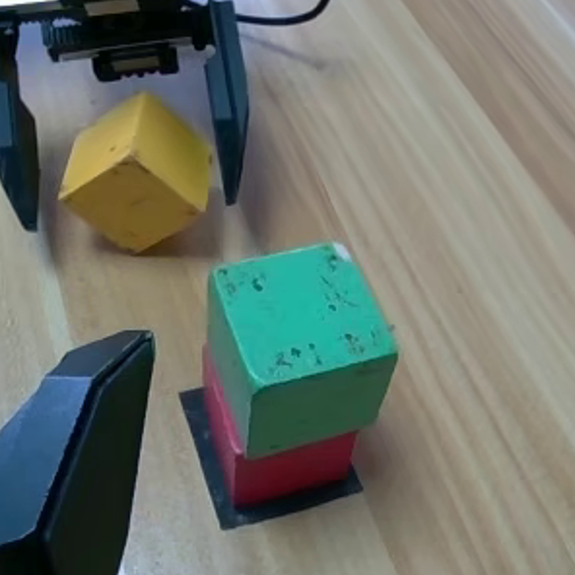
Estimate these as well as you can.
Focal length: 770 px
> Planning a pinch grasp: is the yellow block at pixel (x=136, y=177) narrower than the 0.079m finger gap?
Yes.
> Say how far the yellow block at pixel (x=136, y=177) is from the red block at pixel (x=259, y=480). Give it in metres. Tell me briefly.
My estimate is 0.119m.
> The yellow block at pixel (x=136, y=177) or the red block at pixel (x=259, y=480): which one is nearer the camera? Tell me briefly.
The red block is closer to the camera.
